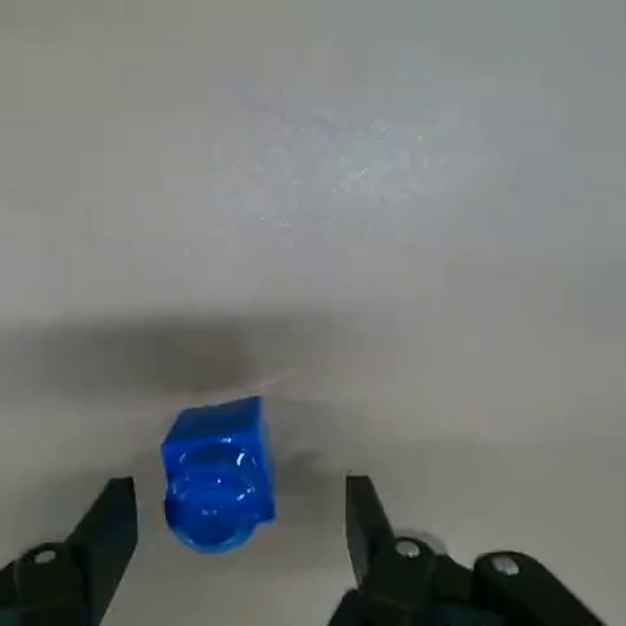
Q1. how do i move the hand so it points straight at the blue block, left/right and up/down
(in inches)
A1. Left by 0.3 inches and up by 0.7 inches

